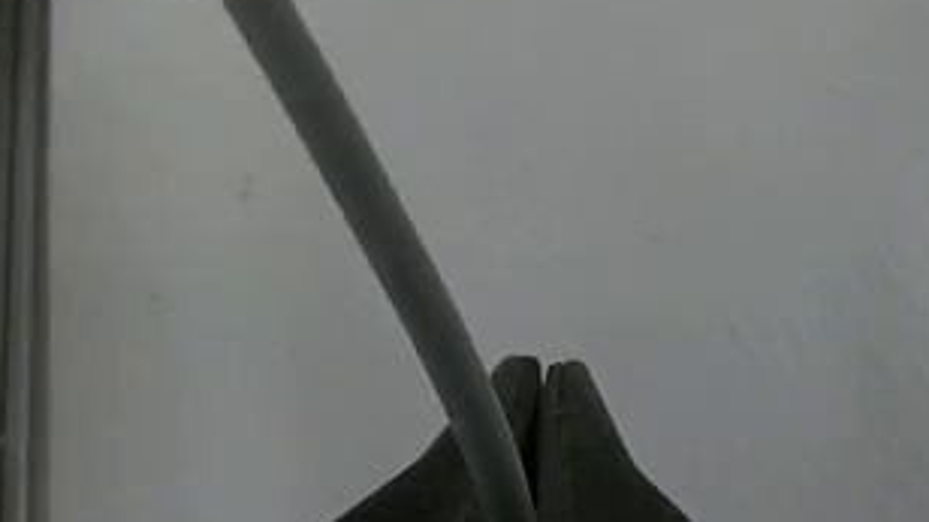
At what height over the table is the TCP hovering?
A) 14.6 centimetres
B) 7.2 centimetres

B) 7.2 centimetres

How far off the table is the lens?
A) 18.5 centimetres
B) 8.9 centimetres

A) 18.5 centimetres

